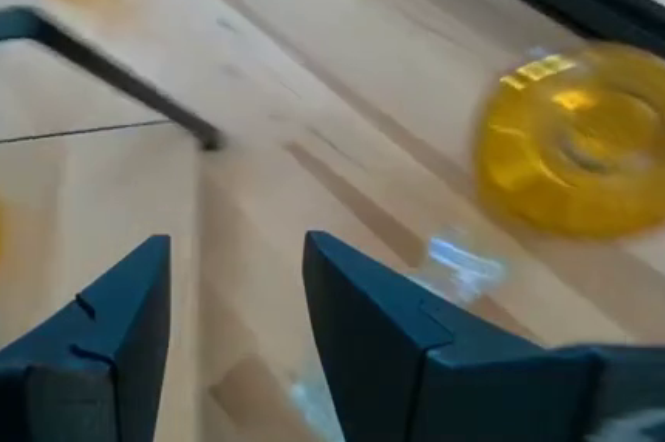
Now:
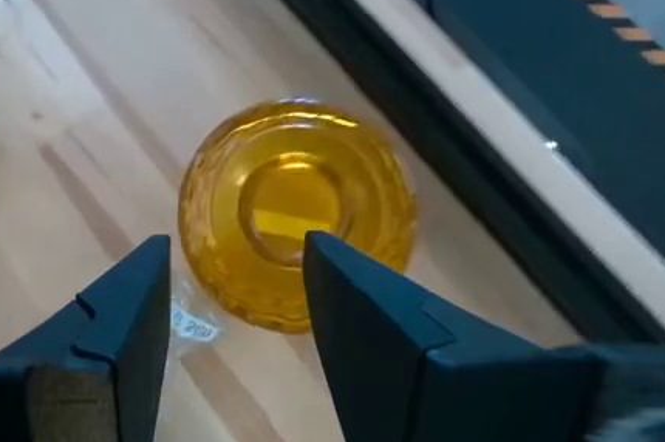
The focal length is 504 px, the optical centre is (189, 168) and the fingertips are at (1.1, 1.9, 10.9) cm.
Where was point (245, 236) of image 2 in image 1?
[575, 164]
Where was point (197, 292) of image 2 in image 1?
[480, 234]
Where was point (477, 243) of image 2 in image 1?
out of view
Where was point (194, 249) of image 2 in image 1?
[512, 187]
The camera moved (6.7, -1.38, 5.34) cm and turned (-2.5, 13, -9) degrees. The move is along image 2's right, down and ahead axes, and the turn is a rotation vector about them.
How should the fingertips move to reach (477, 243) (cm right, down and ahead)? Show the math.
Same point in image 1: out of view, so can't triangulate
Depth: about 21.4 cm
Right of the camera = (x - centre x) * depth / focal length = (477 - 189) * 21.4 / 504 = 12.2 cm
Down from the camera = (y - centre y) * depth / focal length = (243 - 168) * 21.4 / 504 = 3.2 cm
Offset = (right, down, depth) - fingertips = (12.2, 3.2, 21.4) - (1.1, 1.9, 10.9) = (11.1, 1.3, 10.5) cm
Between the fingers? no
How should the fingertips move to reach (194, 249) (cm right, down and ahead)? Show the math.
Same point in image 1: (512, 187)
Lens distortion: small
Without the rotation = (512, 187) rotated by (2.5, -13, 9) degrees = (365, 201)
Disparity in x = 365 - 194 = 171 px
Pixels from centre = 365 - 189 = 176 px
Depth = (focal length * move right - pixels from centre * move ahead) / disparity = (504 * 6.7 - 176 * 5.34) / 171 = (3376.8 - 939.84) / 171 = 2436.96 / 171 = 14.3 cm
Right of the camera = (x - centre x) * depth / focal length = (194 - 189) * 14.3 / 504 = 0.1 cm
Down from the camera = (y - centre y) * depth / focal length = (249 - 168) * 14.3 / 504 = 2.3 cm
Offset = (right, down, depth) - fingertips = (0.1, 2.3, 14.3) - (1.1, 1.9, 10.9) = (-1.0, 0.4, 3.4) cm
Between the fingers? no
